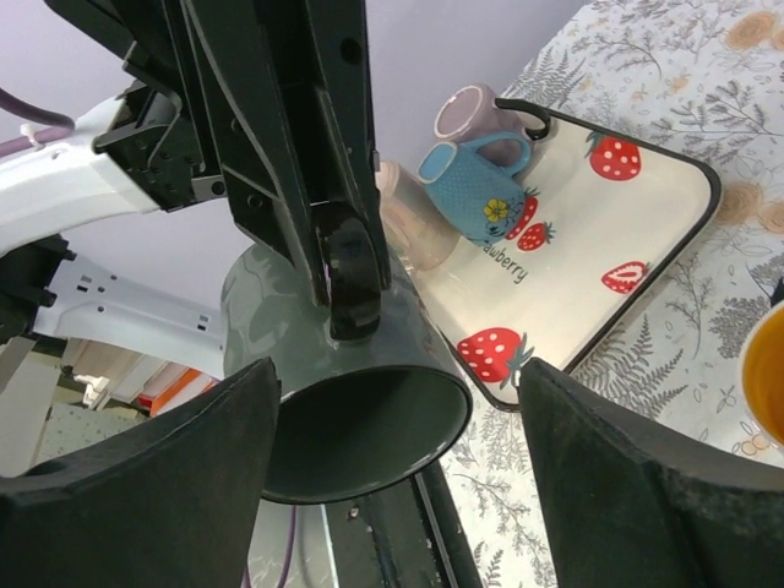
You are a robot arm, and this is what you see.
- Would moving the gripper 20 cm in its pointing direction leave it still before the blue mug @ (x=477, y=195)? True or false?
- true
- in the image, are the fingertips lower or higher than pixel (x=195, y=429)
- higher
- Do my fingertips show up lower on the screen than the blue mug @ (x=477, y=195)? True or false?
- true
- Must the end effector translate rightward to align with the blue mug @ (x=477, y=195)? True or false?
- true
